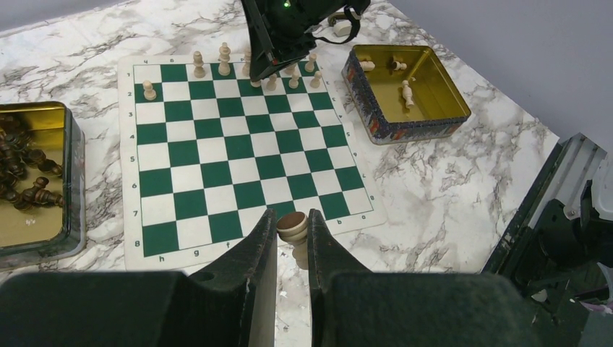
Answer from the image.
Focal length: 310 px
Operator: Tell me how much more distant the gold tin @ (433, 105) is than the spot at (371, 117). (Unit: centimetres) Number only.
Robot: 8.8
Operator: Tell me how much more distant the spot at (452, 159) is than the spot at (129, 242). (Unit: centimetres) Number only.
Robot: 18.4
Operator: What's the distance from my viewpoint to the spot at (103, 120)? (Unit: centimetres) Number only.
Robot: 41.5
